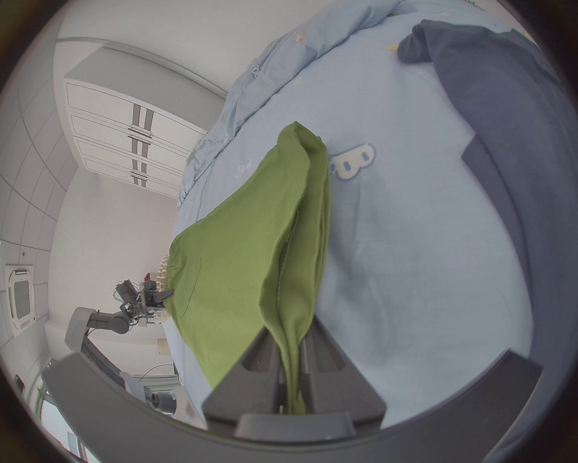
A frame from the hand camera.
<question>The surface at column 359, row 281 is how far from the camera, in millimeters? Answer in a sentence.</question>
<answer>Along the camera's viewing axis, the surface at column 359, row 281 is 106 mm out.</answer>
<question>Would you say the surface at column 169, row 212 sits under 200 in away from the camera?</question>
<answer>Yes.</answer>
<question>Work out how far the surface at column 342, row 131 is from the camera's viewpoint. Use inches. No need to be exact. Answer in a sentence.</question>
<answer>In camera coordinates, the surface at column 342, row 131 has a depth of 6 in.</answer>
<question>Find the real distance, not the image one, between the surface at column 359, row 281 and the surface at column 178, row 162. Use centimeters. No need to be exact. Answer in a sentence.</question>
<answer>A string stretched from the surface at column 359, row 281 to the surface at column 178, row 162 would measure 186 cm.</answer>
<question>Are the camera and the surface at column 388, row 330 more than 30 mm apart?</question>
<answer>Yes.</answer>
